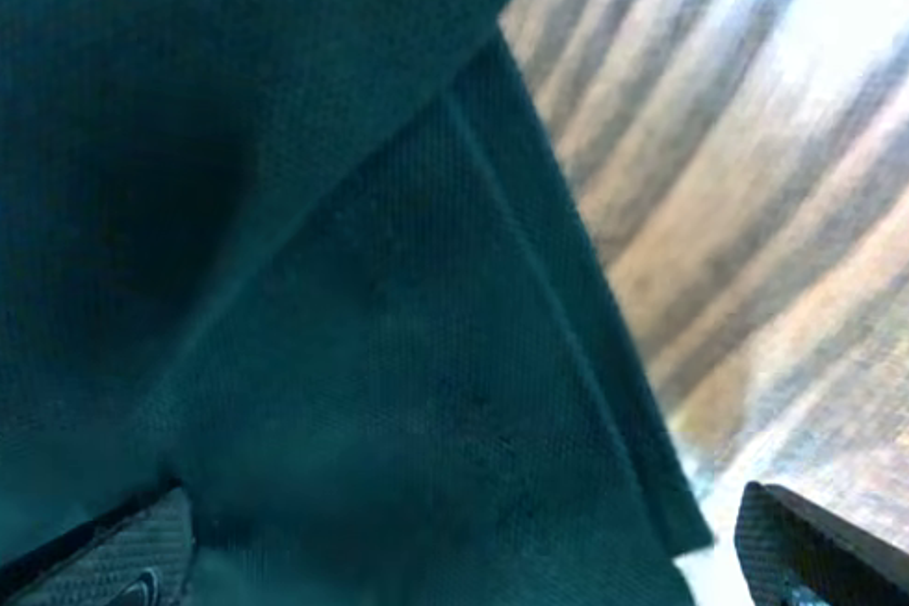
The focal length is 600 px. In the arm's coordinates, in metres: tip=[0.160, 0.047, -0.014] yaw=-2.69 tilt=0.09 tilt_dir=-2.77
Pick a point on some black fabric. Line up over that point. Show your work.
Black fabric: at (256, 236)
Spot straight below the gripper: (469, 504)
Offset right in the image ≈ -0.027 m
Offset up in the image ≈ 0.045 m
Image right, in the arm's axes = (cos(yaw), sin(yaw)) = (cos(-2.69), sin(-2.69)) = (-0.900, -0.436)
Image up, in the arm's axes = (-sin(yaw), cos(yaw)) = (0.436, -0.900)
Move = offset right * image right + offset up * image up = -0.027 * (-0.900, -0.436) + 0.045 * (0.436, -0.900) = (0.044, -0.029) m
New position = tip + move = (0.160, 0.047) + (0.044, -0.029) = (0.204, 0.018) m
Length of the move = sqrt(0.044^2 + (-0.029)^2) = 0.053 m
Lined up already (within 0.02 m)? 0.053 >= 0.02, so no
